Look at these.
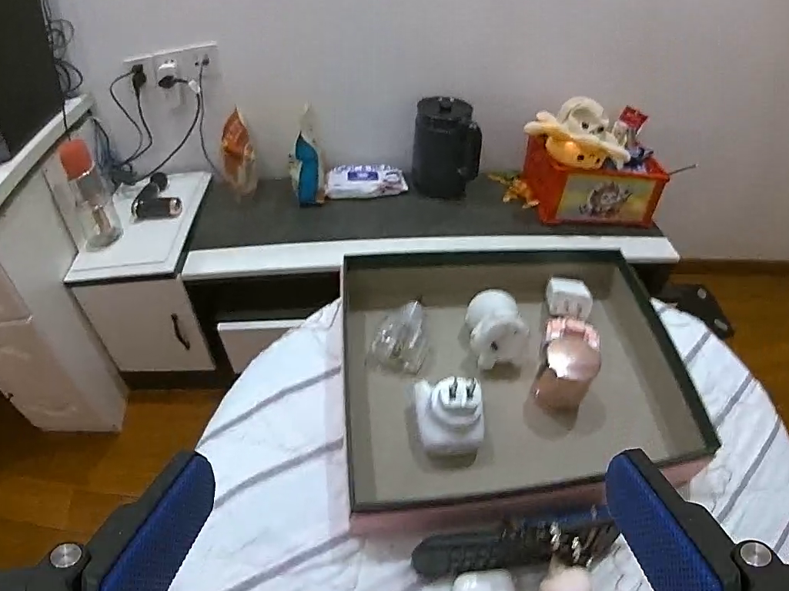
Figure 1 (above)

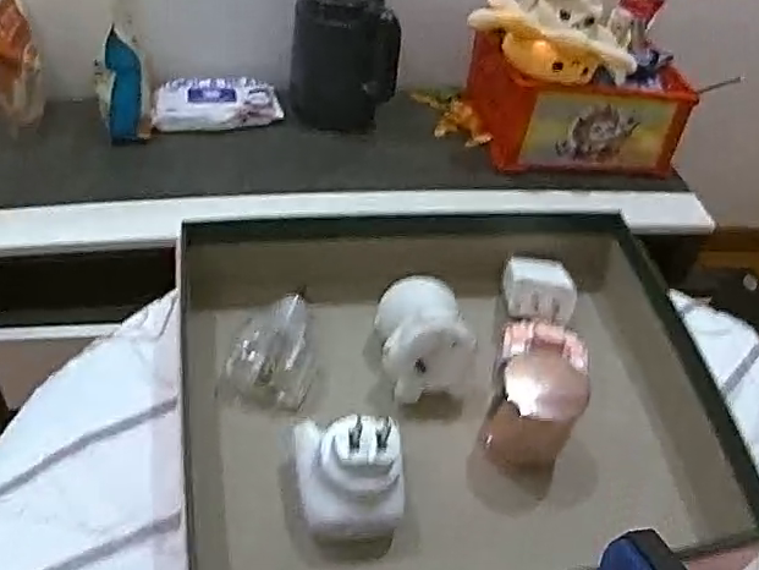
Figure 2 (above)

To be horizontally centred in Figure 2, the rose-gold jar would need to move left.
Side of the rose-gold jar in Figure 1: right.
